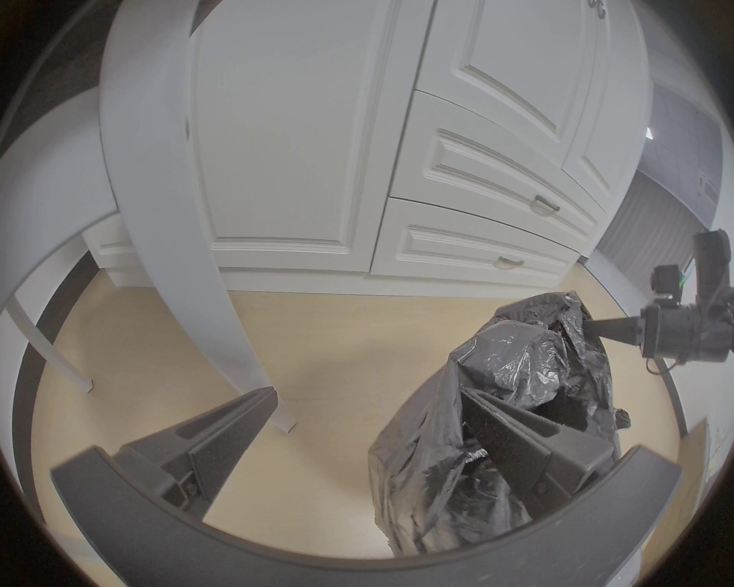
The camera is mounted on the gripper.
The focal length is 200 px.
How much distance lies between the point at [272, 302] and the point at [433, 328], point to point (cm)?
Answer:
40.0 cm.
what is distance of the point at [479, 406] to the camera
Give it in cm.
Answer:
7.2 cm.
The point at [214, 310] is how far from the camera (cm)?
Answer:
7.5 cm.
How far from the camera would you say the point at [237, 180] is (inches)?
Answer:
10.5 in.
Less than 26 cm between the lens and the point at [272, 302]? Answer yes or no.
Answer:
No.
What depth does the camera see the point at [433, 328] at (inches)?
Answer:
18.8 in.
